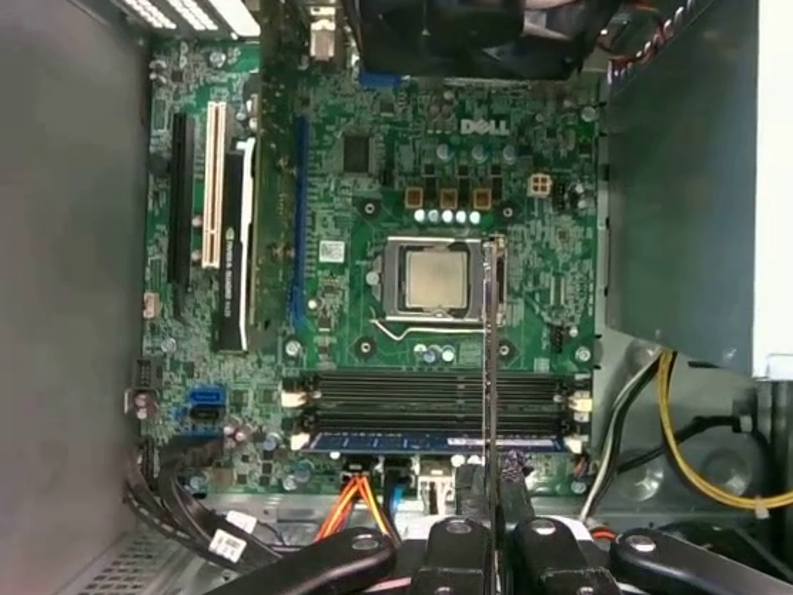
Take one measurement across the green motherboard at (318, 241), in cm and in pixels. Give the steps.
Real span ≈ 24.2 cm
Edges: (147, 237), (595, 248)
Span in the image = √((595 - 147)² + (248 - 237)²) = 448 px
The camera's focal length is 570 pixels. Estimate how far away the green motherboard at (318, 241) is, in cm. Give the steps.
Depth = focal length × real span / span in the image = 570 × 24.2 / 448 = 30.8 cm
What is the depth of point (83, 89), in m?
0.254
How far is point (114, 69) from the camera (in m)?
0.277
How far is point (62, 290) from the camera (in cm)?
24.2
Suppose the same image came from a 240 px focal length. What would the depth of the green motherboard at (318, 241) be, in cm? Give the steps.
Depth = focal length × real span / span in the image = 240 × 24.2 / 448 = 13.0 cm
